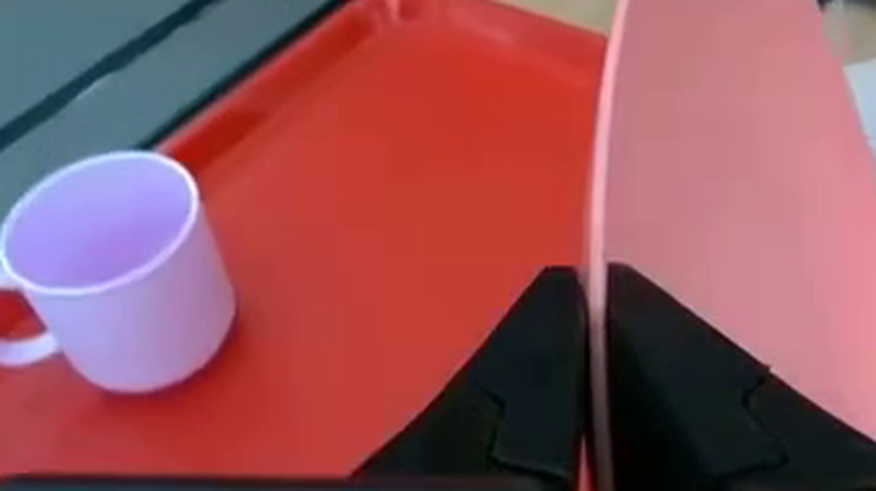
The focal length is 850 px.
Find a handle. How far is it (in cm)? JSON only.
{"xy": [14, 354], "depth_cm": 40.2}
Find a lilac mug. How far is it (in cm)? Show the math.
Position in the image: (107, 253)
Endpoints: (44, 179), (118, 390)
Size in pixels = sqrt((118 - 44)**2 + (390 - 179)**2) = 224 px
Actual size ~ 10.5 cm
Distance = focal length * actual size / size in pixels = 850 * 10.5 / 224 = 39.8 cm
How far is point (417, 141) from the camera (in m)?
0.547
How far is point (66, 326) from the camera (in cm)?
36.3
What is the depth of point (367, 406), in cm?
40.8
